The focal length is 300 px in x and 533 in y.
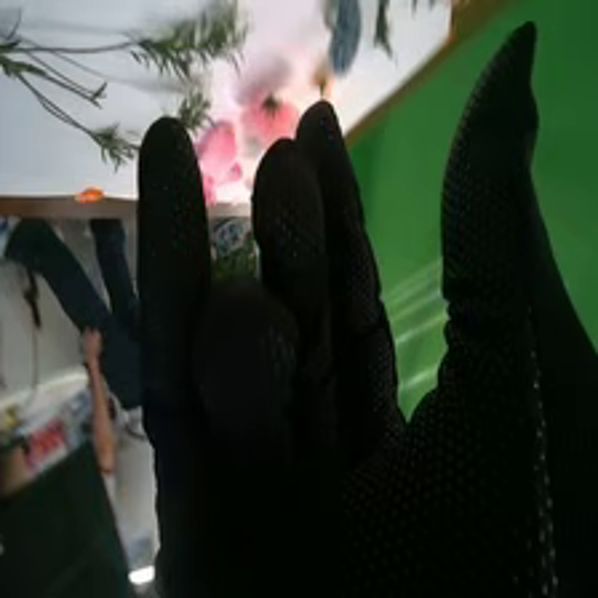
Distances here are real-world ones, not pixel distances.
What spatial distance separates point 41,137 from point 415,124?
49.1 centimetres

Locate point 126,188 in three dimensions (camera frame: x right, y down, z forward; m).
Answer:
(-0.157, -0.055, 0.268)

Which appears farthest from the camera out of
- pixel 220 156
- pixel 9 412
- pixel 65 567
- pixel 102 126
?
pixel 65 567

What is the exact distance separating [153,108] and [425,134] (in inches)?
17.14

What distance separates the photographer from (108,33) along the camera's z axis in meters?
0.158

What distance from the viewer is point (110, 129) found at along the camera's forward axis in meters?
0.207

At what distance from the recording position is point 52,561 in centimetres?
68.0

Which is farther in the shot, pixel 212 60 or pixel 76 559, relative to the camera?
pixel 76 559

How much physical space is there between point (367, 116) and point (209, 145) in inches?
10.57

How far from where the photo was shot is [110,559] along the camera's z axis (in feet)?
2.627

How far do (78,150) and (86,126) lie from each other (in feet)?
0.063

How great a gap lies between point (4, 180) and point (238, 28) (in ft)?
0.525

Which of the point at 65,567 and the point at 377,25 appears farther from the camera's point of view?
the point at 65,567

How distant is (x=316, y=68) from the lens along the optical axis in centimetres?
28.6

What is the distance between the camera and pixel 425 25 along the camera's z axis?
13.34 inches

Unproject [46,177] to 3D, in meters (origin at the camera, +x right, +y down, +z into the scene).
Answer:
(-0.179, -0.047, 0.209)

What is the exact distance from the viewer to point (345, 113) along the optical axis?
40.6cm

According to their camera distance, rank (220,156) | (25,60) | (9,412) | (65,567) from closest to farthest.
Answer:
(25,60)
(220,156)
(9,412)
(65,567)

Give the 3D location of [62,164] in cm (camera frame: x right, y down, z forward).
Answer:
(-16.7, -5.2, 20.8)

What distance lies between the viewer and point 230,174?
0.305m

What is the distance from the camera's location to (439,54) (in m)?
0.422

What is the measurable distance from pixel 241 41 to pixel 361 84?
7.67 inches

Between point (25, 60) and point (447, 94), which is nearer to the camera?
point (25, 60)
